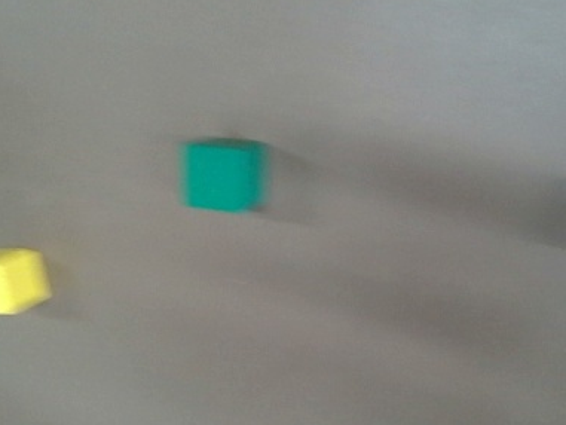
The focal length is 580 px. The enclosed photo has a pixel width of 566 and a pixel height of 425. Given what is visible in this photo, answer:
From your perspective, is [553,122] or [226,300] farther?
[226,300]

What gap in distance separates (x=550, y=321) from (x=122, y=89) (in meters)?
0.397

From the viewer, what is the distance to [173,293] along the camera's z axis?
0.531 m

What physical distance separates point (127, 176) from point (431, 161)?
0.864ft

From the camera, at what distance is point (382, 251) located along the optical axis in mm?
459

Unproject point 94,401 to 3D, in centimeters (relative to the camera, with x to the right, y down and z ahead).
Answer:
(-19.2, 19.4, 59.1)

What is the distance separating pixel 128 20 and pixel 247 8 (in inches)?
4.07

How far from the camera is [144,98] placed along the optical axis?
49.7 centimetres

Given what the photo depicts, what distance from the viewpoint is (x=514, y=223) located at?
0.421 metres

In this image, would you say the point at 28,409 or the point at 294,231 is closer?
the point at 294,231

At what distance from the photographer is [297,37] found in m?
0.445

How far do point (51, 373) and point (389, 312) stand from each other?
0.362 m

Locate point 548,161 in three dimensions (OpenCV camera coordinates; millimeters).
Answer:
(193, -37, 404)

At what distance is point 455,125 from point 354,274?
0.470 ft

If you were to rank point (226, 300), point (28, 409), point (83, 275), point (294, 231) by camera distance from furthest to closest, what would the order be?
point (28, 409) → point (83, 275) → point (226, 300) → point (294, 231)

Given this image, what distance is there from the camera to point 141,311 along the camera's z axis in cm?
54.7

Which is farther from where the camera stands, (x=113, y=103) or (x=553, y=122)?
(x=113, y=103)

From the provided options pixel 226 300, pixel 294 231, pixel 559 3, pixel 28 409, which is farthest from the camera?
pixel 28 409

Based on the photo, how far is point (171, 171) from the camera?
504mm

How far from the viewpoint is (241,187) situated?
1.449 feet

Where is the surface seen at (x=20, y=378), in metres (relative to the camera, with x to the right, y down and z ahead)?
(-0.276, 0.175, 0.616)

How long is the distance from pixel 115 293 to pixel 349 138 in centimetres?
26.9

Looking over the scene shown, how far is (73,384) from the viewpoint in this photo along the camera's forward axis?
0.594 m
